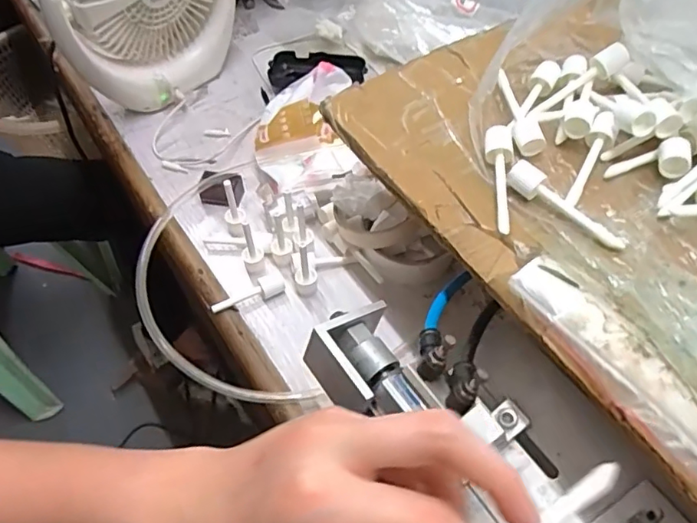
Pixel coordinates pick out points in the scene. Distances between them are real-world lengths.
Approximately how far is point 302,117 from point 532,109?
0.228 meters

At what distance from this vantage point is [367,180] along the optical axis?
50.0 cm

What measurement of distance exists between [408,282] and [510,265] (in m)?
0.154

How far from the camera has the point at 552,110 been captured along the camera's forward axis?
402mm

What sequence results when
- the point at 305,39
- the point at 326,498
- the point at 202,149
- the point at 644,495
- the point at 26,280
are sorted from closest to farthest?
the point at 326,498
the point at 644,495
the point at 202,149
the point at 305,39
the point at 26,280

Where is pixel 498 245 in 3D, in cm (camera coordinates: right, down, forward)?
(9.4, -1.0, 34.6)

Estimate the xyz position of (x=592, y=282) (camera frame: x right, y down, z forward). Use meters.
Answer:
(0.143, 0.012, 0.322)

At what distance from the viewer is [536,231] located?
34.8cm

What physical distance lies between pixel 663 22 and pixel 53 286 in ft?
4.661

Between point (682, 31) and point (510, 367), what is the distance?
0.777ft

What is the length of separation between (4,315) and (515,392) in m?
1.403

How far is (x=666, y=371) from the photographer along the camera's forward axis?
0.275 meters

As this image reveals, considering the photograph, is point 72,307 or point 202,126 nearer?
point 202,126

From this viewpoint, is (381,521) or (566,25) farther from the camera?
(566,25)

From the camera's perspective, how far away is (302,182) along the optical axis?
1.716 ft

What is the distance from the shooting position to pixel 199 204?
0.542 metres

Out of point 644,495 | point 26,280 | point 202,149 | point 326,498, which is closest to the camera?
point 326,498

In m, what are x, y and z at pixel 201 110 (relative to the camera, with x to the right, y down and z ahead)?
(-0.170, -0.174, 0.634)

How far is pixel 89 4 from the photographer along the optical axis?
1.705 feet

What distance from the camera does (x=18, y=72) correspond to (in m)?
1.013

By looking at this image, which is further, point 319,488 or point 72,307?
point 72,307

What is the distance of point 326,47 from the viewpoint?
26.76 inches

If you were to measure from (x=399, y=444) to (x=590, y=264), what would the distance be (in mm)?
199
